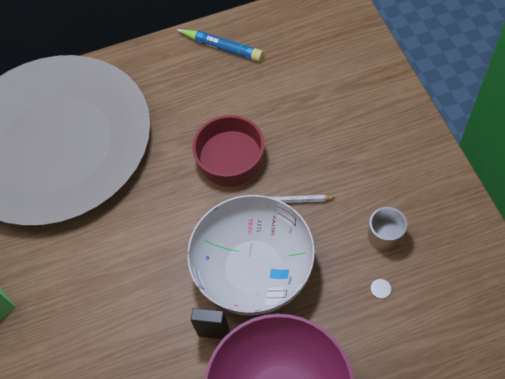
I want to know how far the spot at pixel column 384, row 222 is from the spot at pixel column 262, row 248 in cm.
~13.5 cm
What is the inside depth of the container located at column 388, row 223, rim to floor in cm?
~2.5 cm
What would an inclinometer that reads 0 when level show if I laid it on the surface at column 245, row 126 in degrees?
~84°
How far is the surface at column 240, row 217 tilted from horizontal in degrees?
~46°
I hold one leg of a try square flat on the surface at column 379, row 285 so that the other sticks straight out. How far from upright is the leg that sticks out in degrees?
~0°
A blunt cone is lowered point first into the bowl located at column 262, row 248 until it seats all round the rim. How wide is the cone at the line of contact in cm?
~12.5 cm
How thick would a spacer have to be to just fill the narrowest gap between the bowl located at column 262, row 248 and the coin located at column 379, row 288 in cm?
~6.8 cm
